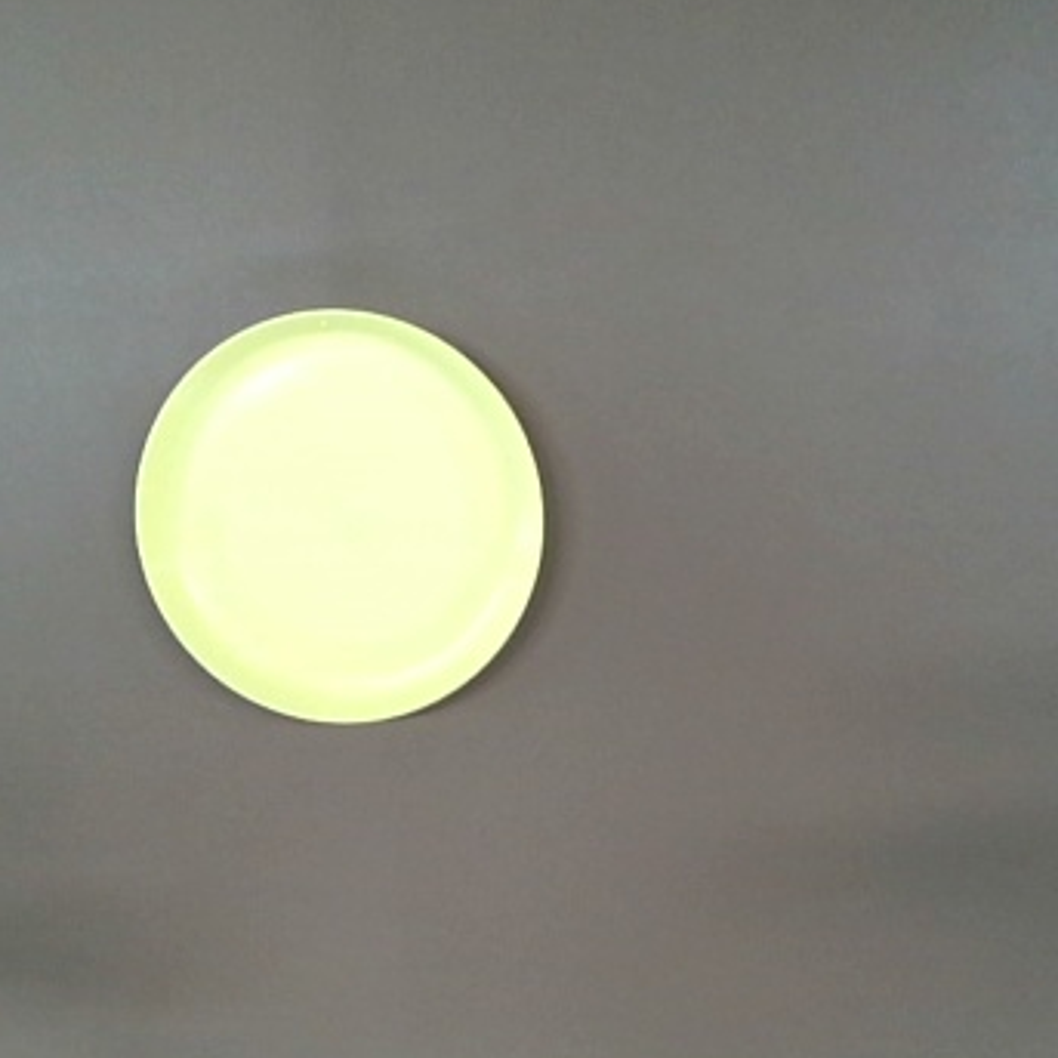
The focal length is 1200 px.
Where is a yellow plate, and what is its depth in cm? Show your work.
Pixel: (337, 488)
Edge pixels: (339, 313), (339, 720)
Span in pixels = 720 − 313 = 407 px
True span ≈ 18.6 cm
Distance from the camera = focal length × true span ÷ span in pixels = 1200 × 18.6 ÷ 407 = 54.8 cm
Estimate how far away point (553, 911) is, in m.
0.594
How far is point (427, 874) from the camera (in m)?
0.593
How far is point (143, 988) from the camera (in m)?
0.614
